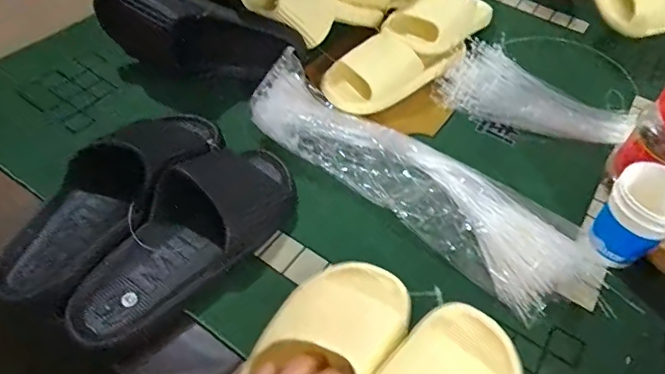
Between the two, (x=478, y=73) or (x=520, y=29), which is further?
(x=520, y=29)

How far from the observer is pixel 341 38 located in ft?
2.307

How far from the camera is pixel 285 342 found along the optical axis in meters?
0.381

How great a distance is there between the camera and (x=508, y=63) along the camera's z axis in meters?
0.722

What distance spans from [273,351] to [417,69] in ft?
1.449

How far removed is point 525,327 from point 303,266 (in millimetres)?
221

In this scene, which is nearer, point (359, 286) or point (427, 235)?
point (359, 286)

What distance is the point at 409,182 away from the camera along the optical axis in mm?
537

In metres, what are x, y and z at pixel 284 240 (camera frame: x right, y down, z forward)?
(-0.050, 0.057, 0.506)

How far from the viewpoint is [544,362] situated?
440 mm

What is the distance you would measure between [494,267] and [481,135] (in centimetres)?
22.8

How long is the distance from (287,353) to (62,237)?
0.257 metres

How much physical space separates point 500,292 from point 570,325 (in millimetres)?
74

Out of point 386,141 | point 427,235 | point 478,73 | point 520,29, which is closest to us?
point 427,235

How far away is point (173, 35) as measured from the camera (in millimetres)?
628

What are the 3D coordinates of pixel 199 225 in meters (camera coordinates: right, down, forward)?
(-0.136, 0.040, 0.494)

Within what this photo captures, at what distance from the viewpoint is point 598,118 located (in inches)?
26.44

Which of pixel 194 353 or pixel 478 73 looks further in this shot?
pixel 478 73

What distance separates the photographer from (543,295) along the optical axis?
1.483ft

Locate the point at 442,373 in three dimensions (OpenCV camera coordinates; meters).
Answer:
(0.087, 0.148, 0.380)

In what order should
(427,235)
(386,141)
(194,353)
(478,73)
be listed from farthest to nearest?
(478,73) → (386,141) → (427,235) → (194,353)

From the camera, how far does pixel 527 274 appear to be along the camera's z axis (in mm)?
458

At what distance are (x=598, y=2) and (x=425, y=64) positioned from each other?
296 mm
